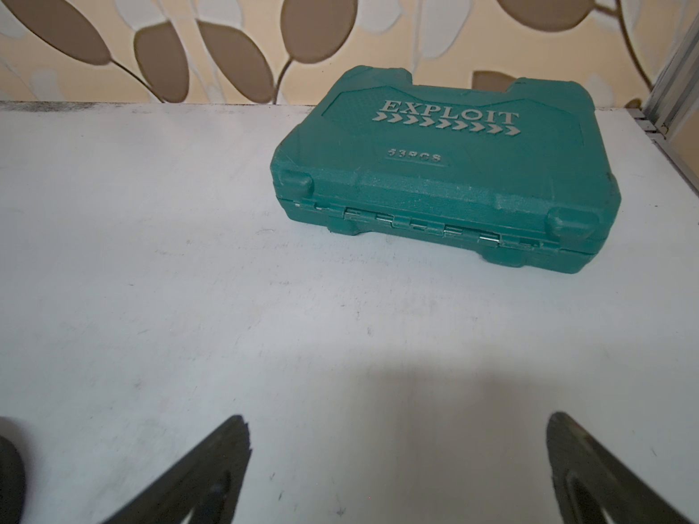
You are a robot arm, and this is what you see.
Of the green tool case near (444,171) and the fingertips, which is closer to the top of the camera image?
the green tool case near (444,171)
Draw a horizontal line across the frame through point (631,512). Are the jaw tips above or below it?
above
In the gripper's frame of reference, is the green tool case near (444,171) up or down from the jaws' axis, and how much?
up by 1.9 in
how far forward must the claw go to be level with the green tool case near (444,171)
~5.7 in
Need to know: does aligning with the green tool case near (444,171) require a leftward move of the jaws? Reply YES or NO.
NO
